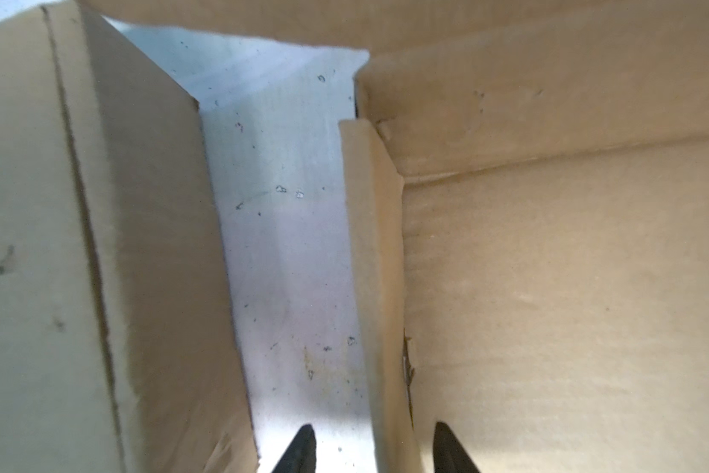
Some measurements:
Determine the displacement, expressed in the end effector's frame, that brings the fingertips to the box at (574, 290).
Using the gripper's own axes, the move from the fingertips to the box at (574, 290) is 80 millimeters to the right, 31 millimeters up and 34 millimeters forward.
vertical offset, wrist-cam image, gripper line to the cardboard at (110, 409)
17 millimeters up relative to the gripper axis.
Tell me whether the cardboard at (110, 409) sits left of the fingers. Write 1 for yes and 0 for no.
1
